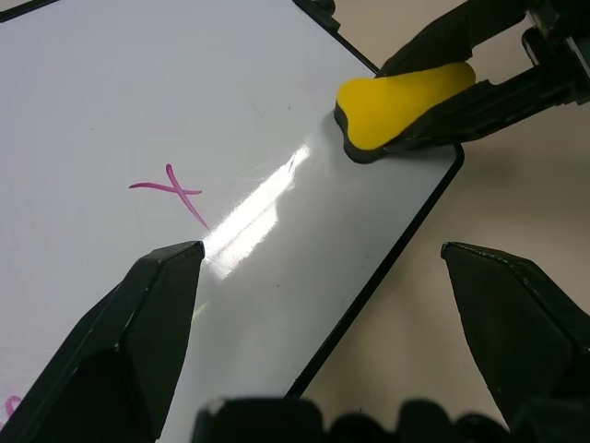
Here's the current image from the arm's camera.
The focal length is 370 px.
Depth estimate for the point at (160, 203), please. [centimetres]
Answer: 14.6
Let me check the distance from the point at (160, 203) to the point at (528, 290). [centimetres]
Answer: 12.7
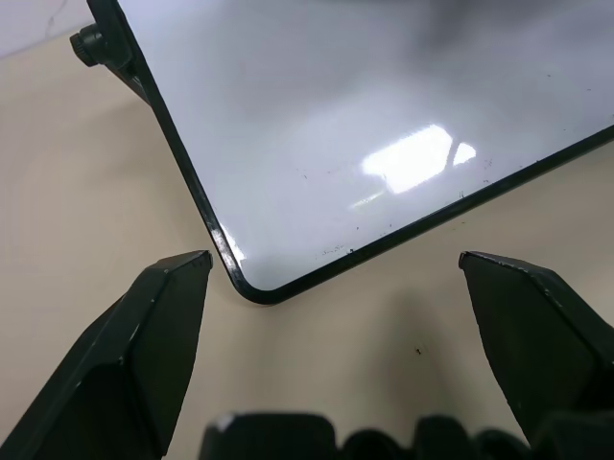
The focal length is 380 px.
Depth estimate for the point at (263, 265), please. [centimetres]
Answer: 12.3
Let me check the distance from the point at (263, 265) to the point at (278, 275). [centimetres]
Answer: 0.6
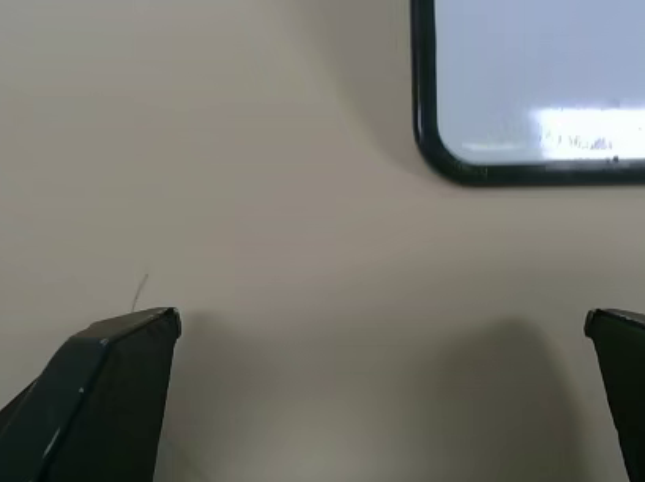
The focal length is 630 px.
Depth estimate for the point at (267, 10), please. [centimetres]
Answer: 12.2
Let me check the distance from the point at (420, 98) to the point at (128, 355). [centimetres]
Answer: 6.8
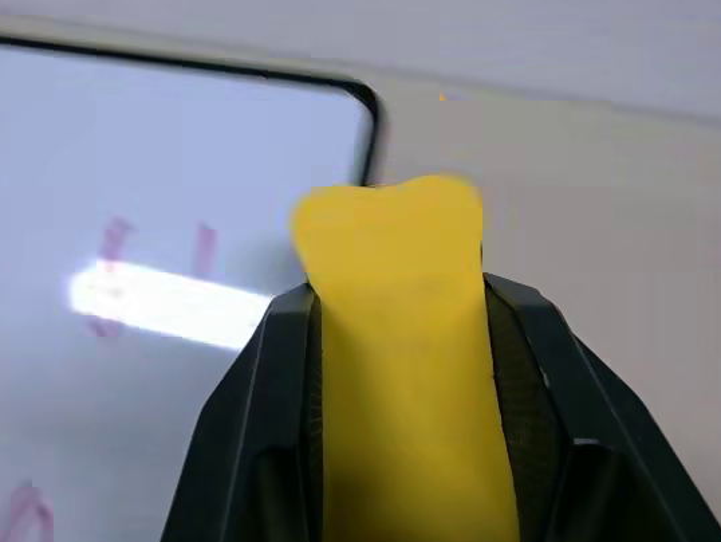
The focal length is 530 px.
Depth estimate for the point at (389, 189), please. [centimetres]
Answer: 10.1
Let me check the distance from the point at (472, 450) to the point at (409, 400). [centimetres]
Answer: 1.2
